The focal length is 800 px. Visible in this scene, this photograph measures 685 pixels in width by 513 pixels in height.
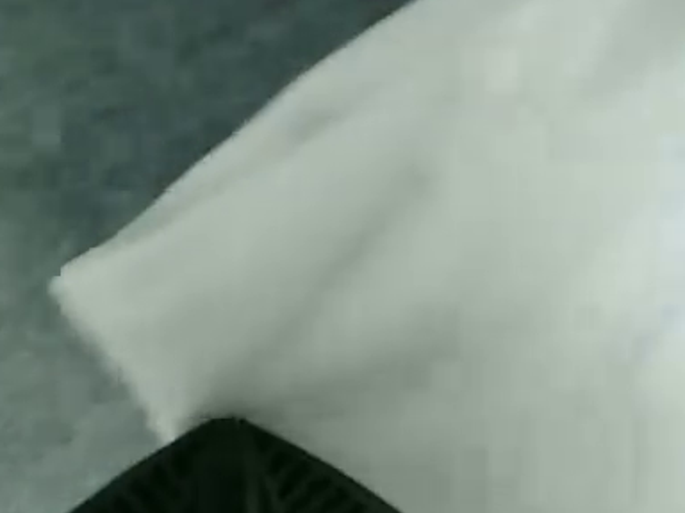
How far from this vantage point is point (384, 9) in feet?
0.38

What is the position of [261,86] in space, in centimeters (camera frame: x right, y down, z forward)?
(-1.2, -2.5, 11.7)

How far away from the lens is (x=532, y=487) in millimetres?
137

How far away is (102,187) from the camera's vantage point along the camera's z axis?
0.12 meters

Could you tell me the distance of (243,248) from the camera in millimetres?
118

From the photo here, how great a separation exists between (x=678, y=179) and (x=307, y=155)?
0.05 metres

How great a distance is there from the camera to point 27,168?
0.390ft

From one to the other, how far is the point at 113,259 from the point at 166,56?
1.25 inches

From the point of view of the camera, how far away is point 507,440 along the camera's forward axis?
13.4 centimetres

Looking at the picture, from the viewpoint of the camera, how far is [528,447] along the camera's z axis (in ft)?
0.44

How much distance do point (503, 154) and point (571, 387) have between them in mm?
41

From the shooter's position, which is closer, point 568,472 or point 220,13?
point 220,13

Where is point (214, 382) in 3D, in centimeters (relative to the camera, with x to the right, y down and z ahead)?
(-2.0, 2.0, 12.4)

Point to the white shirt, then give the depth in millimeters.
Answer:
(519, 234), 122 millimeters

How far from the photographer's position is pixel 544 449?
5.32 inches

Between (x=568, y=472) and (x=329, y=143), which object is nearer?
(x=329, y=143)
